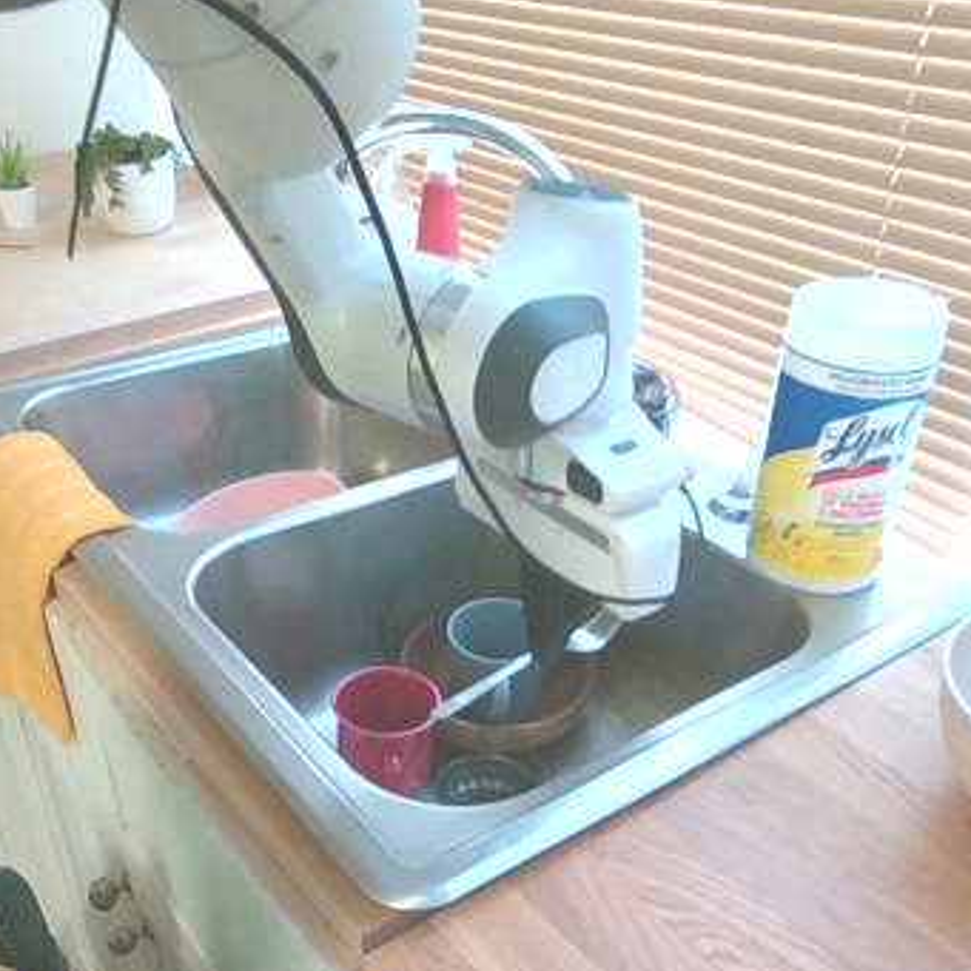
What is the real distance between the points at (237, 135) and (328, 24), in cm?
5.9
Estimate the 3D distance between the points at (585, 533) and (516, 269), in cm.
19.4
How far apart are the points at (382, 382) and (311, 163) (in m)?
0.19
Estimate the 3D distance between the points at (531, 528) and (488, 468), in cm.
5.8
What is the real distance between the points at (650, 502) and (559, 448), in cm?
6.5
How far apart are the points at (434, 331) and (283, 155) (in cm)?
16.8
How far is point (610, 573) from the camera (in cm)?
71.5
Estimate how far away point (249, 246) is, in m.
0.58
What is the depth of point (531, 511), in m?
0.77
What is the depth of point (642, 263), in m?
0.64
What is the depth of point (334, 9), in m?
0.39
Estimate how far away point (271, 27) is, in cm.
38.5
